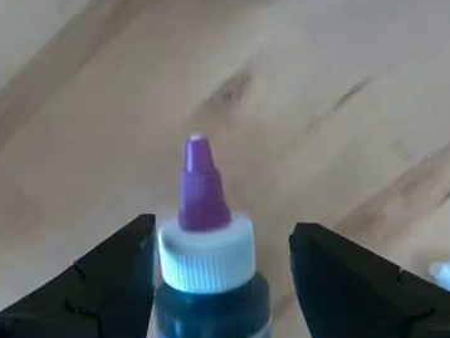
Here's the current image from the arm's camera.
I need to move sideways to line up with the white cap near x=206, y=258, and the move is 6 millimeters left.
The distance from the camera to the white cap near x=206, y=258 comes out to 100 millimeters.
